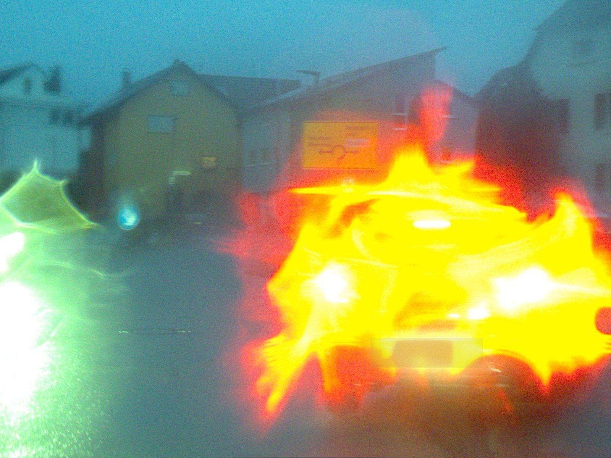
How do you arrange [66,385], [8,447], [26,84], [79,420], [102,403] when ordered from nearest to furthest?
[8,447]
[79,420]
[102,403]
[66,385]
[26,84]

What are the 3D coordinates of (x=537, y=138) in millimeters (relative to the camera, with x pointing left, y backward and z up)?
(-8790, -49542, 3413)

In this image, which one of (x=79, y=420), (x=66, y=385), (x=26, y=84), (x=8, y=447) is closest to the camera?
(x=8, y=447)

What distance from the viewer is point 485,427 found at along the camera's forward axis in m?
8.26

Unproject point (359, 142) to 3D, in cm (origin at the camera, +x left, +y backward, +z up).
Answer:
(-134, -3208, 211)

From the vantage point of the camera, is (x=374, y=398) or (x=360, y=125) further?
(x=360, y=125)

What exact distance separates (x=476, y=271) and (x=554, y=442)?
1.17 metres

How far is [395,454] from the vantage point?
817 centimetres

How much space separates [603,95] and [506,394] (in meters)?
42.8

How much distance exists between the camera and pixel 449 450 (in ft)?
27.0

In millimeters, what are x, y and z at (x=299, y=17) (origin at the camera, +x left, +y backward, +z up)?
(142, -31772, 5115)

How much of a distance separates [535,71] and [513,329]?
4355cm

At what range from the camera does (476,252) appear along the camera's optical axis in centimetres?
834

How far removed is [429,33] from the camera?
31.7m

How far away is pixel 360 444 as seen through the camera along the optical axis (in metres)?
8.32

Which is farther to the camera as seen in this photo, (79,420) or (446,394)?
(79,420)

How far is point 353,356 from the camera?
849 centimetres

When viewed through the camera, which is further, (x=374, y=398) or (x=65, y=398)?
(x=65, y=398)

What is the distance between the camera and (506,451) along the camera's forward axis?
8.10m

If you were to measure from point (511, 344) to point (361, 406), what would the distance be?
105cm

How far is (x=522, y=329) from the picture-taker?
26.8ft

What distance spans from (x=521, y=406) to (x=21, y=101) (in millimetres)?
69922

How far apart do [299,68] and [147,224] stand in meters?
8.13
